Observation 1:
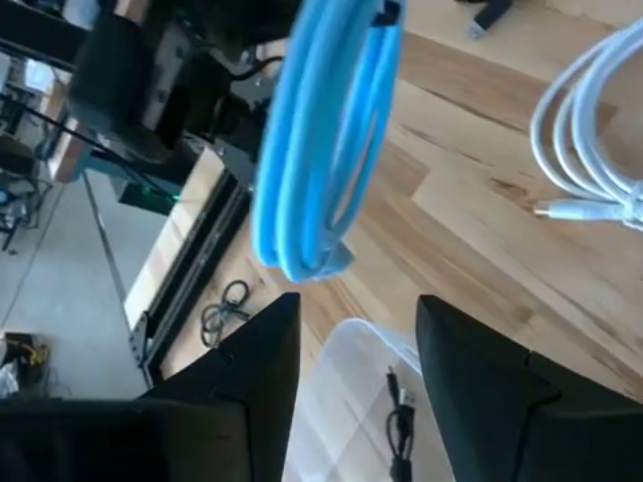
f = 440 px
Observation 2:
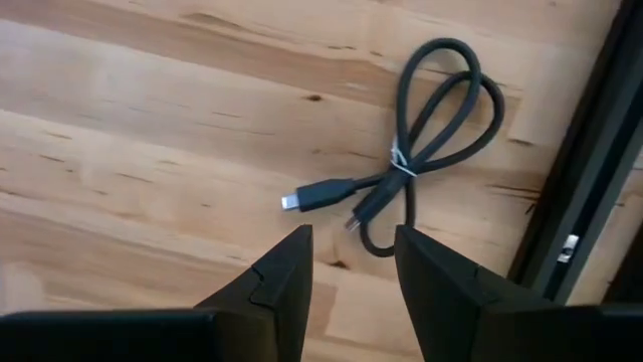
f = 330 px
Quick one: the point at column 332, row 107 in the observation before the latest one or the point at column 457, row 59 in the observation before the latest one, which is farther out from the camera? point at column 457, row 59 in the observation before the latest one
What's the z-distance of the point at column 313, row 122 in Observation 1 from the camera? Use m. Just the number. 0.121
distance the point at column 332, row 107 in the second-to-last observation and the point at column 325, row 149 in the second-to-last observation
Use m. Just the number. 0.012
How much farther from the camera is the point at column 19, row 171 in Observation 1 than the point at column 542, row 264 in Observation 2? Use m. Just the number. 4.660
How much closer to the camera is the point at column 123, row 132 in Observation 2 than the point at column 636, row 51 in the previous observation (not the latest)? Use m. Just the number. 0.117
